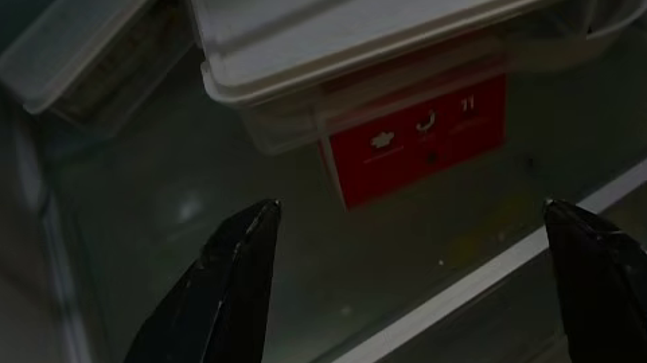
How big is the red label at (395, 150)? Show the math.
Physical span ≈ 10.9 cm
Edges: (336, 173), (504, 108)
Span in pixels = √((504 − 336)² + (173 − 108)²) = 180 px
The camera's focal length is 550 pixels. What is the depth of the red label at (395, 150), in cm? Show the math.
Depth = focal length × physical span ÷ span in pixels = 550 × 10.9 ÷ 180 = 33.3 cm
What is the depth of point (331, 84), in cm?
25.0
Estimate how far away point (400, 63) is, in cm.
26.2
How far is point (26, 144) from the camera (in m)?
0.387
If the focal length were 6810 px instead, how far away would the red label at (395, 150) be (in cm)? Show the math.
Depth = focal length × physical span ÷ span in pixels = 6810 × 10.9 ÷ 180 = 412.4 cm
